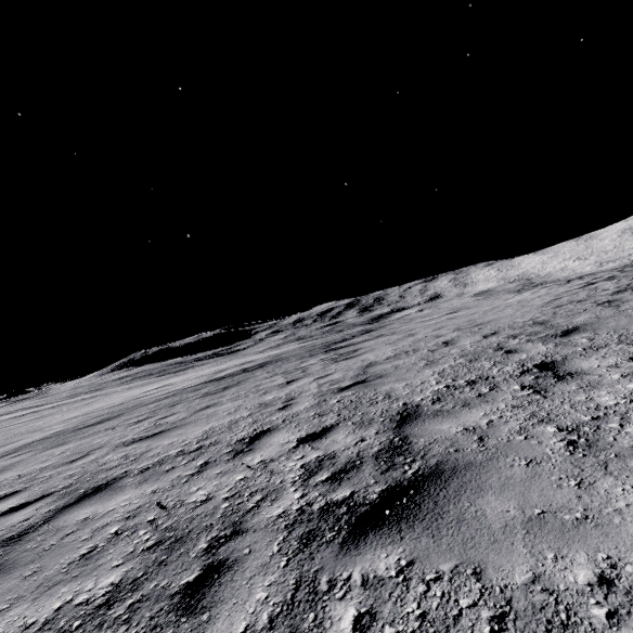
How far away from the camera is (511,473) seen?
256 cm

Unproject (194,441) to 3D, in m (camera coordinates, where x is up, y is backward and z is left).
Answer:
(-2.06, -5.55, 1.99)

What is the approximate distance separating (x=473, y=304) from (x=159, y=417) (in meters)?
20.8

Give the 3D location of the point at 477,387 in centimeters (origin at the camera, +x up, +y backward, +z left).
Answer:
(-97, -467, -215)

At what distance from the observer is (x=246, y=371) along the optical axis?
15.8 m

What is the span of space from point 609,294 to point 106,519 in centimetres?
1265

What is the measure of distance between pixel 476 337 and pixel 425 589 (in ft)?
24.6

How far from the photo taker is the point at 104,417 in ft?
40.1

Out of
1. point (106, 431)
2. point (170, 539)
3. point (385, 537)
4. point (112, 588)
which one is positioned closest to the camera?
point (385, 537)

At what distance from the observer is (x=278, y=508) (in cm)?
286

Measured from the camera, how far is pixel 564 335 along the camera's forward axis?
6333mm

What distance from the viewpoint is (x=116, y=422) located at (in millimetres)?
10196

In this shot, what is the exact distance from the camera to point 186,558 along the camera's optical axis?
2.49 meters

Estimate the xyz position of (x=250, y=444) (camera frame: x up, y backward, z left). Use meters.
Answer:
(-1.77, -4.67, 0.90)

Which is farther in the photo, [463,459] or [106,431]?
[106,431]

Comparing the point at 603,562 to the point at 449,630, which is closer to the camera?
the point at 449,630

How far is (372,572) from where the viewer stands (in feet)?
6.43

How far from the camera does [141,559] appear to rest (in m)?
2.61

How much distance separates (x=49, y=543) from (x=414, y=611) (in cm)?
356

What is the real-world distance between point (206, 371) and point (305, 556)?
23146 millimetres

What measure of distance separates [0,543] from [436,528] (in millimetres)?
4457

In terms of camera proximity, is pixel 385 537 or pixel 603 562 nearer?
pixel 603 562

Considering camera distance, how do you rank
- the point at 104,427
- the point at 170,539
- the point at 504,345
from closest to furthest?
1. the point at 170,539
2. the point at 504,345
3. the point at 104,427
